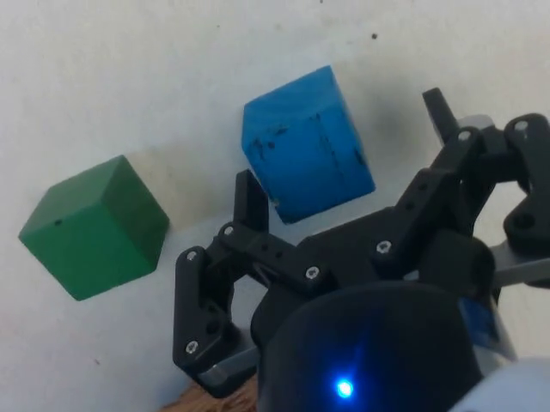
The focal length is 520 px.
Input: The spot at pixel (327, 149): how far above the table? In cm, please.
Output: Approx. 5.1 cm
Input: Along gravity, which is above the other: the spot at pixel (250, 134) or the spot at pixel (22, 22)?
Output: The spot at pixel (250, 134)
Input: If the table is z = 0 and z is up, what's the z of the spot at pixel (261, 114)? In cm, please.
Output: Approx. 2.7 cm
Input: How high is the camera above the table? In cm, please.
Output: Approx. 26.6 cm
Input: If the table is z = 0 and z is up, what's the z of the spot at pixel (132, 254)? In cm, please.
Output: Approx. 5.1 cm
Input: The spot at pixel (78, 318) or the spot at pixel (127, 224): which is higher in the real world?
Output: The spot at pixel (127, 224)
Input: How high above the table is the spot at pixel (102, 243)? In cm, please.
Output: Approx. 5.1 cm
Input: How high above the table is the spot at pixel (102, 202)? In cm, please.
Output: Approx. 4.9 cm
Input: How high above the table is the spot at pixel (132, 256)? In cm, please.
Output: Approx. 5.0 cm
